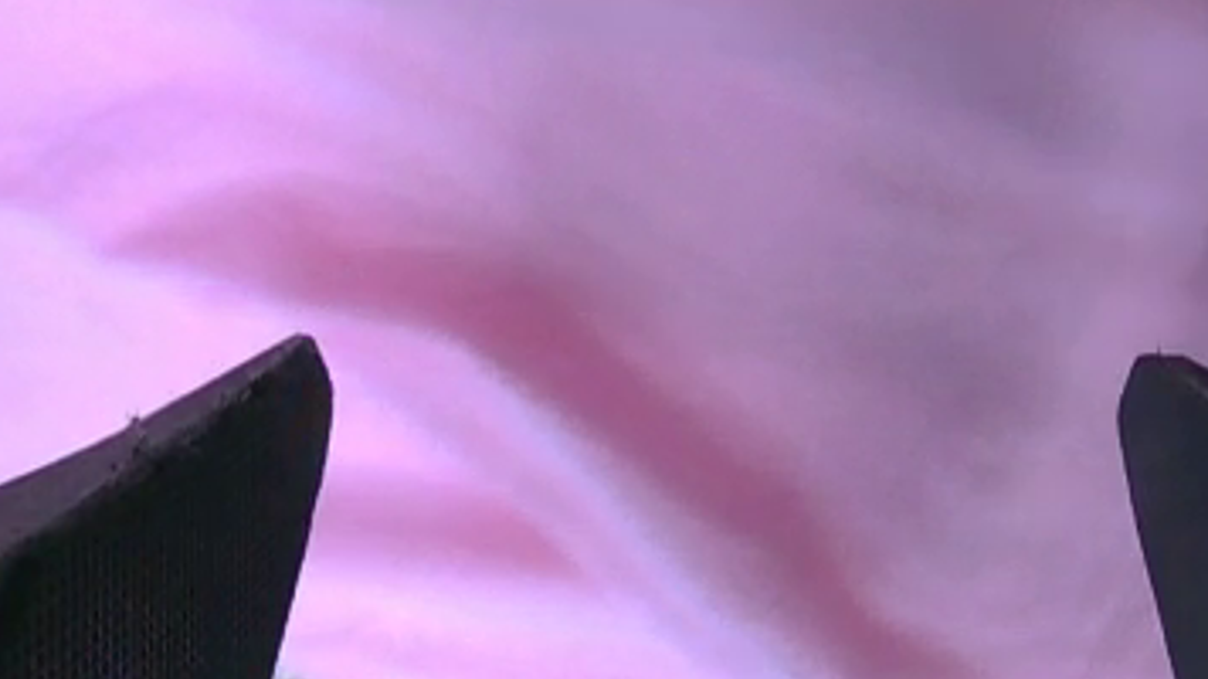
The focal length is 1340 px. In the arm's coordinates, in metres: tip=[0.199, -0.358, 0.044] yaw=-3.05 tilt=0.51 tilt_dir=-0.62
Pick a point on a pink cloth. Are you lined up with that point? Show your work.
Pink cloth: pixel (731, 252)
Going straight down, the gripper lands at: (843, 217)
Offset right in the image ≈ -0.017 m
Offset up in the image ≈ -0.009 m
Image right, in the arm's axes = (cos(yaw), sin(yaw)) = (cos(-3.05), sin(-3.05)) = (-0.996, -0.091)
Image up, in the arm's axes = (-sin(yaw), cos(yaw)) = (0.091, -0.996)
Move = offset right × image right + offset up × image up = -0.017 × (-0.996, -0.091) + (-0.009) × (0.091, -0.996) = (0.016, 0.011) m
Target = tip + move = (0.199, -0.358) + (0.016, 0.011) = (0.215, -0.347) m
Length of the move = √(0.016² + 0.011²) = 0.019 m
Lined up (within 0.02 m)? 0.019 < 0.02, so yes
